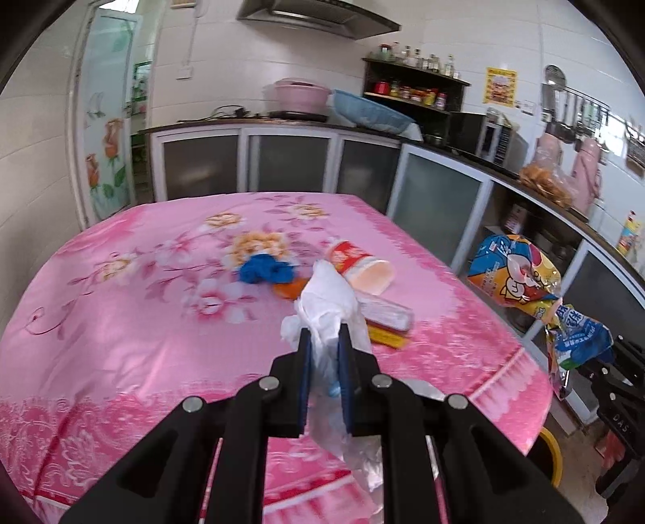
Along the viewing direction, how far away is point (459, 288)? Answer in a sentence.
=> Point (459, 288) appears at a camera distance of 40.6 cm.
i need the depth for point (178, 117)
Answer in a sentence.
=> The z-distance from the camera to point (178, 117) is 112.8 cm.
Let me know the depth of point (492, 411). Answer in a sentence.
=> In this image, the depth of point (492, 411) is roughly 20.4 cm.
